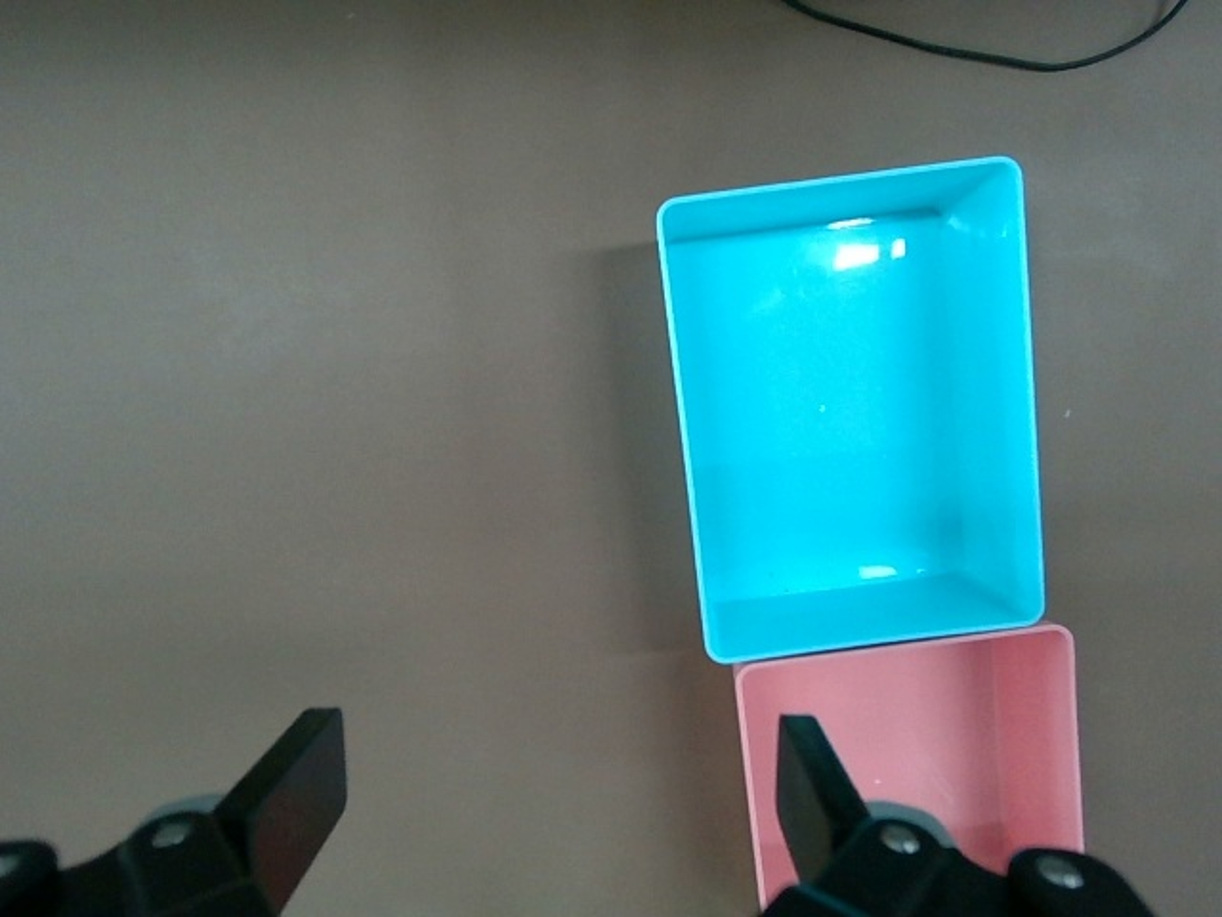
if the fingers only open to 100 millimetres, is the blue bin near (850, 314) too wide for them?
Yes.
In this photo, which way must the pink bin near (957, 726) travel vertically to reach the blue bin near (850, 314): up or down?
Up.
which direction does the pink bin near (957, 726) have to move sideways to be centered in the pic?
Left.
